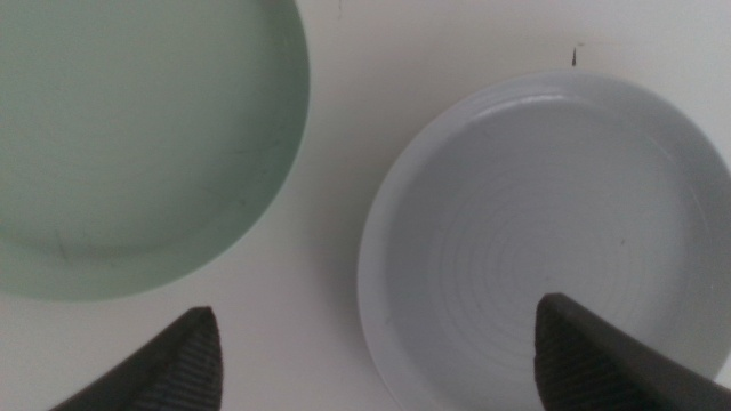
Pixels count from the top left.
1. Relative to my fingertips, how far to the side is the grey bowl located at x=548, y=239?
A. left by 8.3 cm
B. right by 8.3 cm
B
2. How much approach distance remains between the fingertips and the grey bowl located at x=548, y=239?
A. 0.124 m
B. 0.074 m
A
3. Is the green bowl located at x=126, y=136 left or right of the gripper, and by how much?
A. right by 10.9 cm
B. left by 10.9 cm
B
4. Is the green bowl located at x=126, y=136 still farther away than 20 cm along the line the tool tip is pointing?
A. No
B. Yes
A
